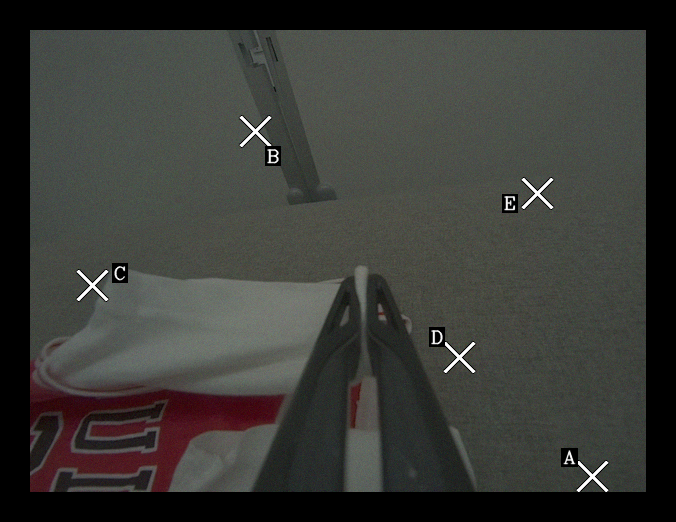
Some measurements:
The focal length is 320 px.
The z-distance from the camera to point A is 11.8 centimeters.
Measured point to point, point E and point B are 51.3 centimeters apart.
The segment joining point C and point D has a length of 34.4 centimeters.
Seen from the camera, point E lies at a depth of 27.6 centimeters.
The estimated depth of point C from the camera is 31.6 centimeters.
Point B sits 61.2 centimeters from the camera.
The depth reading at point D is 16.7 centimeters.
